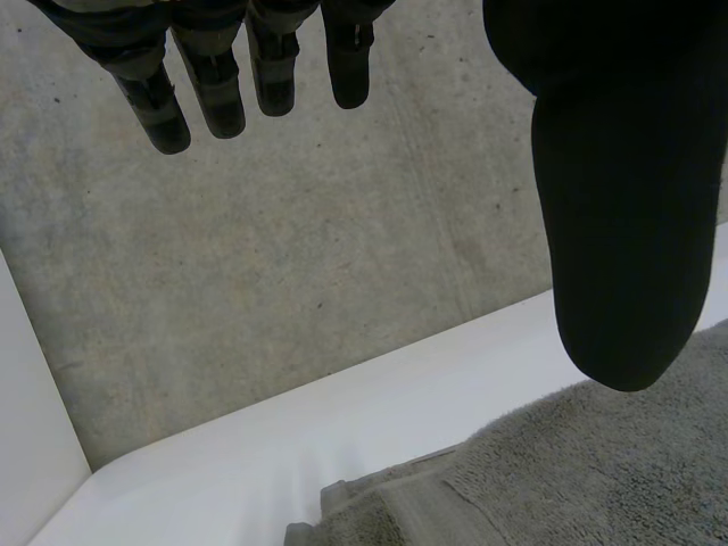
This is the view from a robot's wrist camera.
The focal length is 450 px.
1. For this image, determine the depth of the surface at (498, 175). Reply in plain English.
As far as I can tell, the surface at (498, 175) is 688 mm from the camera.
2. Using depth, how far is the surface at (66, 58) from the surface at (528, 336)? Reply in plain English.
The surface at (528, 336) lies at a distance from the surface at (66, 58) of about 702 mm.
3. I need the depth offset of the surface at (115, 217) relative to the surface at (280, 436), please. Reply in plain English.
Depth-wise, the surface at (115, 217) exceeds the surface at (280, 436) by 79 mm.
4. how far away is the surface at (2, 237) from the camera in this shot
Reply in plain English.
The surface at (2, 237) sits 569 mm from the camera.
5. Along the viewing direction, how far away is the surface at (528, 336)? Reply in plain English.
From where the picture was taken, the surface at (528, 336) is about 581 mm away.
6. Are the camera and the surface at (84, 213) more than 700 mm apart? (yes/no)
no
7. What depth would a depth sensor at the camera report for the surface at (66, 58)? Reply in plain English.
As far as I can tell, the surface at (66, 58) is 576 mm from the camera.
